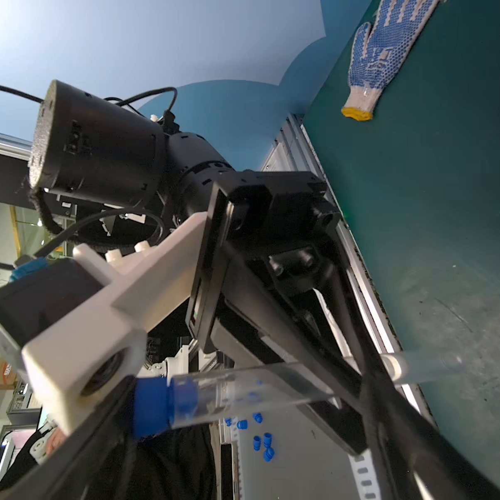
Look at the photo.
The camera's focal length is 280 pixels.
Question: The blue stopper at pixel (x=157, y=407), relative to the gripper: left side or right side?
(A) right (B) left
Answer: (B)

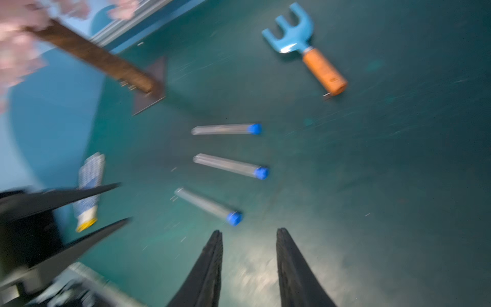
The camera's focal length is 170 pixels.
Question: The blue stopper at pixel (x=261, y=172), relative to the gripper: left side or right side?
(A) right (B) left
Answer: (A)

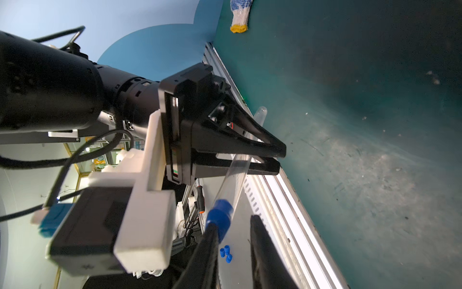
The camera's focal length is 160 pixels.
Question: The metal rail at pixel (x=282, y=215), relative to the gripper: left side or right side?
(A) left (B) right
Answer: (B)

